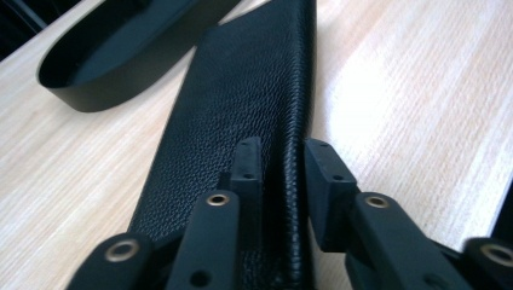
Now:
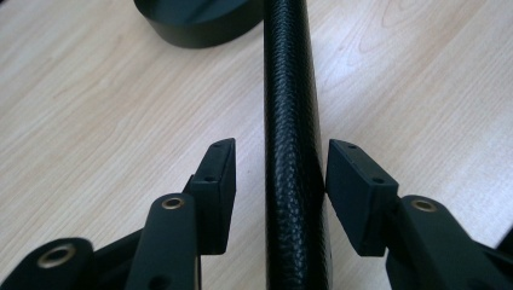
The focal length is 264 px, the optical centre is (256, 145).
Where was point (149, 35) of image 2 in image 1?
[60, 106]
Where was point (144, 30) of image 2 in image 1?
[58, 103]
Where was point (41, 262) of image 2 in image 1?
on the gripper
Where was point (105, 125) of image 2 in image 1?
out of view
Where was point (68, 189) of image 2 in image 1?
out of view
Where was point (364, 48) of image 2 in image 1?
hidden
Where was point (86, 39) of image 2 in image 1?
[3, 120]
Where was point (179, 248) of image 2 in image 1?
on the gripper
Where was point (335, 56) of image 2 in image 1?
hidden
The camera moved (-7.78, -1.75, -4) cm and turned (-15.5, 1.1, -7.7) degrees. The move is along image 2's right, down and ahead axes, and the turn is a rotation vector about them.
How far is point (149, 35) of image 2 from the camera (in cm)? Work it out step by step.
Match in image 1: (60, 106)
Lens distortion: small
Corrected for the turn = (60, 106) rotated by (15.5, -1.1, 7.7) degrees = (45, -4)
Disparity in x = 45 − 149 = -104 px
Pixels from centre = 45 − 256 = -211 px
Depth = (focal length × move right − pixels from centre × move ahead) ÷ disparity = (264 × (-7.78) − (-211) × (-4)) ÷ (-104) = (-2053.92 − 844) ÷ (-104) = -2897.92 ÷ (-104) = 27.9 cm
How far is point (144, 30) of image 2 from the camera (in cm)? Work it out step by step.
Match in image 1: (58, 103)
Lens distortion: small
Corrected for the turn = (58, 103) rotated by (15.5, -1.1, 7.7) degrees = (43, -8)
Disparity in x = 43 − 144 = -101 px
Pixels from centre = 43 − 256 = -213 px
Depth = (focal length × move right − pixels from centre × move ahead) ÷ disparity = (264 × (-7.78) − (-213) × (-4)) ÷ (-101) = (-2053.92 − 852) ÷ (-101) = -2905.92 ÷ (-101) = 28.8 cm
